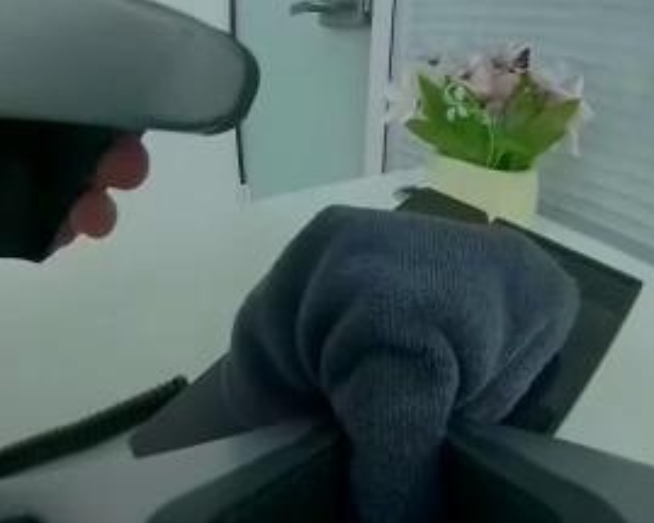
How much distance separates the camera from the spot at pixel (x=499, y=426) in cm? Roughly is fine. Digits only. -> 9
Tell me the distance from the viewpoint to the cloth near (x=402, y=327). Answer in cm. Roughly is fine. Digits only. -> 9
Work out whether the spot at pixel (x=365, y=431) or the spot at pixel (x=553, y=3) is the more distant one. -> spot at pixel (x=553, y=3)
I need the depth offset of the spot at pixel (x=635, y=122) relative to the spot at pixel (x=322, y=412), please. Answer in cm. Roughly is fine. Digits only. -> 17
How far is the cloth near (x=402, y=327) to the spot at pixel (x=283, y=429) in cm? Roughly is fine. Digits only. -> 4
